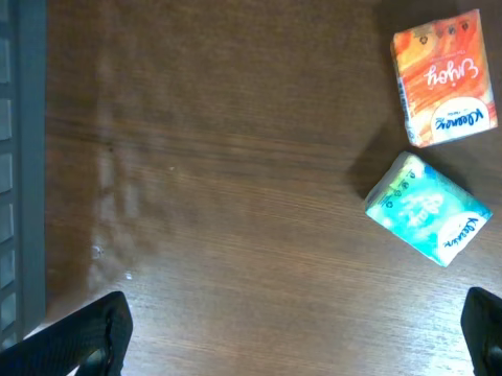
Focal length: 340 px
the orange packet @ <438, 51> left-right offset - Right: 88 mm.
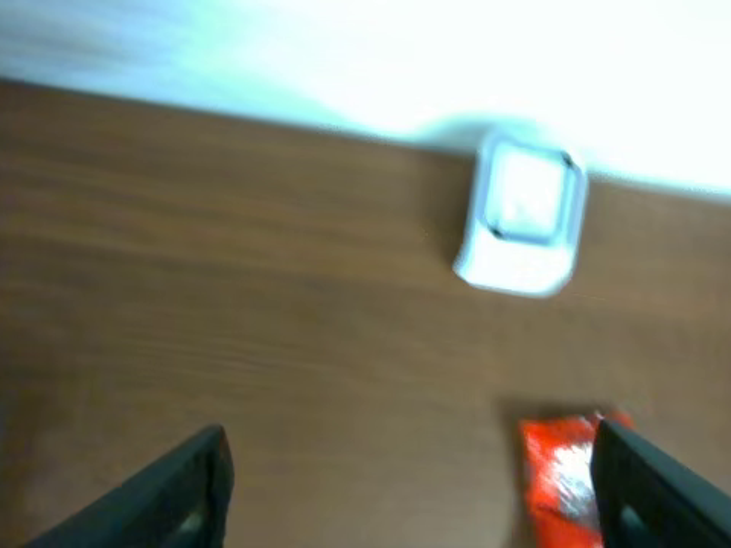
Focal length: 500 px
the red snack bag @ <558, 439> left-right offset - Right: 123 mm.
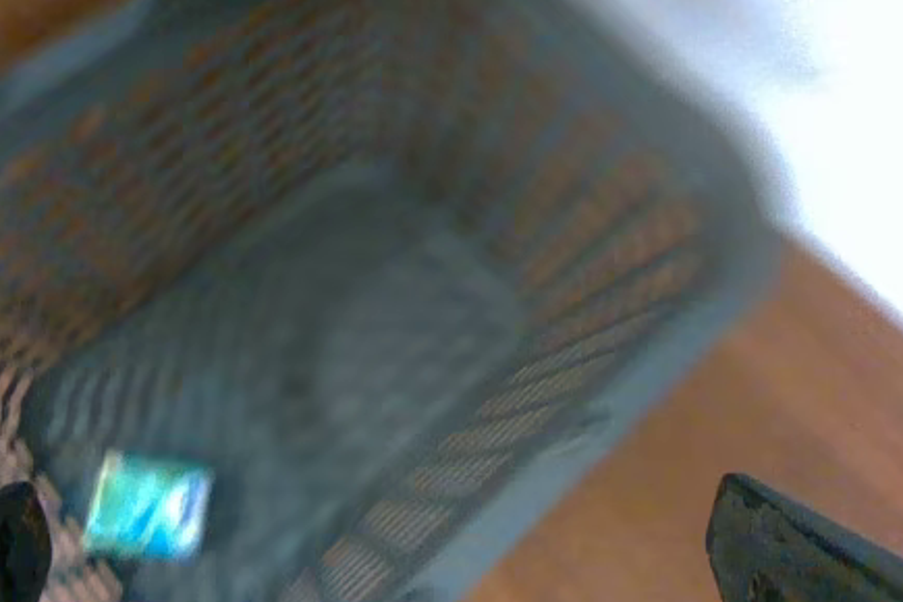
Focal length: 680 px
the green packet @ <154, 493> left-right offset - Left: 155 mm.
